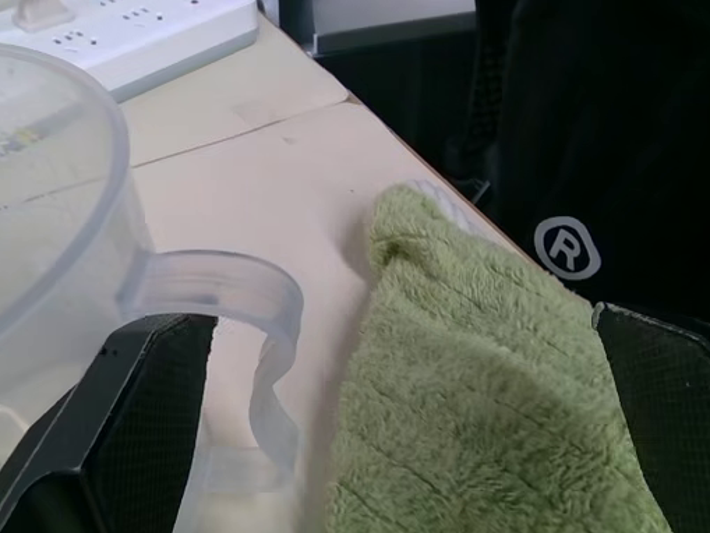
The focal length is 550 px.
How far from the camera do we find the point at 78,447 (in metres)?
0.056

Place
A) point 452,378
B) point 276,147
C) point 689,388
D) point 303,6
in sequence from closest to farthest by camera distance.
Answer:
point 689,388
point 452,378
point 276,147
point 303,6

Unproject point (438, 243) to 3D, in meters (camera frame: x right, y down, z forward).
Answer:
(0.027, -0.007, 0.178)

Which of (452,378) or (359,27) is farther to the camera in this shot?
(359,27)

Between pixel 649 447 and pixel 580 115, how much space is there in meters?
0.291

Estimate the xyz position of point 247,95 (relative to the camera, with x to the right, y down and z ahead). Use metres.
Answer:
(-0.059, -0.094, 0.302)

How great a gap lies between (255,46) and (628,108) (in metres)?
0.218

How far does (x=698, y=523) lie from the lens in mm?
73

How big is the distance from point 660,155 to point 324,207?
18.8cm

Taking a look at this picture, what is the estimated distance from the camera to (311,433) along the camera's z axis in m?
0.160

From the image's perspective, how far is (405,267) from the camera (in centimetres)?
18.1

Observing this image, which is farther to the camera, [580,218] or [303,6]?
[303,6]

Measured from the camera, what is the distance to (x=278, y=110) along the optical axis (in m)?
0.292

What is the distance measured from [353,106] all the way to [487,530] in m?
0.237

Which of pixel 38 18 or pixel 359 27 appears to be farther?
pixel 359 27

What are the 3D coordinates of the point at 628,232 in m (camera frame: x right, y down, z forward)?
(0.162, -0.020, 0.336)

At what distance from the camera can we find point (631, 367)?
0.091m

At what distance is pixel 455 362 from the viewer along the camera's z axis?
0.136m

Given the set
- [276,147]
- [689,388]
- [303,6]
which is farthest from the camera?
[303,6]

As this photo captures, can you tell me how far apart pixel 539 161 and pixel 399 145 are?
14.3 centimetres

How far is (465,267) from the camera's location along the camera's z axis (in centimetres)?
17.1

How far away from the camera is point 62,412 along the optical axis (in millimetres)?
60

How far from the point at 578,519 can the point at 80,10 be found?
1.162 feet
